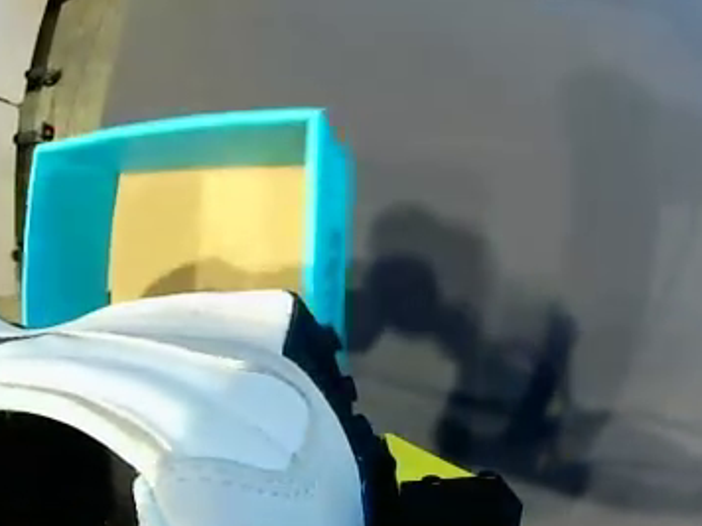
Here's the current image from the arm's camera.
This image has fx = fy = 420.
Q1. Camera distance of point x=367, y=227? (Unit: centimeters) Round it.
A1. About 42 centimetres

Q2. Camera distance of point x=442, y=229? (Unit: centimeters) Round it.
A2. About 41 centimetres

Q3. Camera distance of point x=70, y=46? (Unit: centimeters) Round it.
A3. About 137 centimetres

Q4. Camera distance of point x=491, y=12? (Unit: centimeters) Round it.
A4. About 41 centimetres

